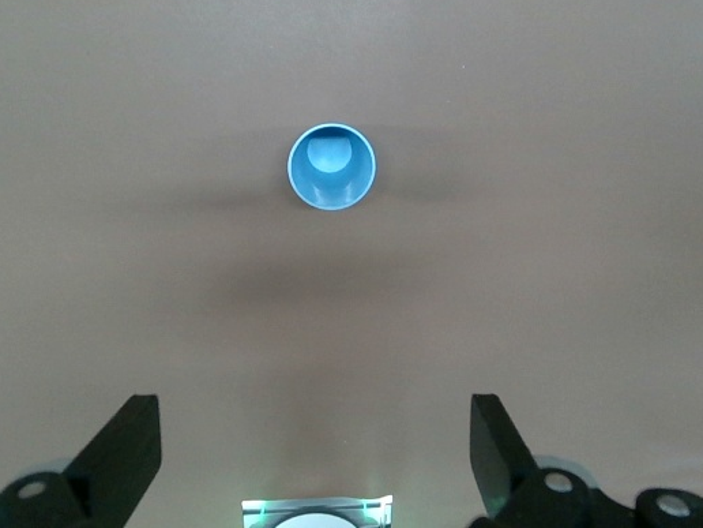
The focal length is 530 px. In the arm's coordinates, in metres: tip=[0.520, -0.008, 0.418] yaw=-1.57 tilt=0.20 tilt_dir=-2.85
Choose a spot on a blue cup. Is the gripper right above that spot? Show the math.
Blue cup: at (333, 160)
Going straight down, the gripper lands at: (317, 157)
Gap right in the picture ≈ 0.017 m
Gap up in the picture ≈ -0.004 m
Picture right, in the arm's axes = (cos(yaw), sin(yaw)) = (cos(-1.57), sin(-1.57)) = (0.001, -1.000)
Picture up, in the arm's axes = (-sin(yaw), cos(yaw)) = (1.000, 0.001)
Move = gap right * picture right + gap up * picture up = 0.017 * (0.001, -1.000) + (-0.004) * (1.000, 0.001) = (-0.004, -0.017) m
New position = tip + move = (0.520, -0.008) + (-0.004, -0.017) = (0.516, -0.025) m
Distance to move = sqrt((-0.004)^2 + (-0.017)^2) = 0.017 m
Lined up (within 0.02 m)? 0.017 < 0.02, so yes
